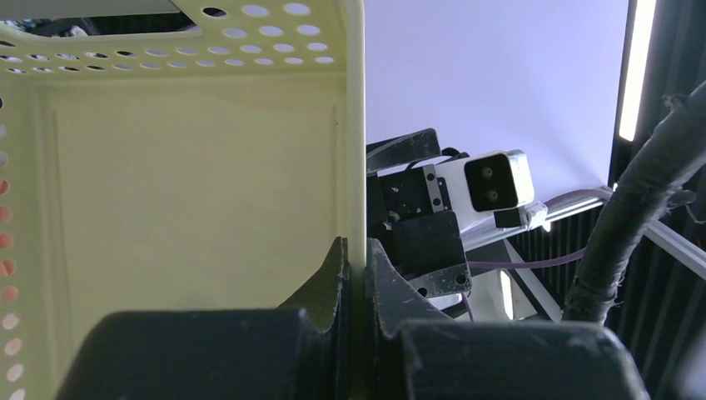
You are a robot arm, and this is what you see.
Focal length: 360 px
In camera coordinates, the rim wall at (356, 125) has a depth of 11cm.
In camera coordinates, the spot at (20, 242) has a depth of 20cm.
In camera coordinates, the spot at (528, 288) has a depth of 385cm.
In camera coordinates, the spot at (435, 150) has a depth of 27cm.
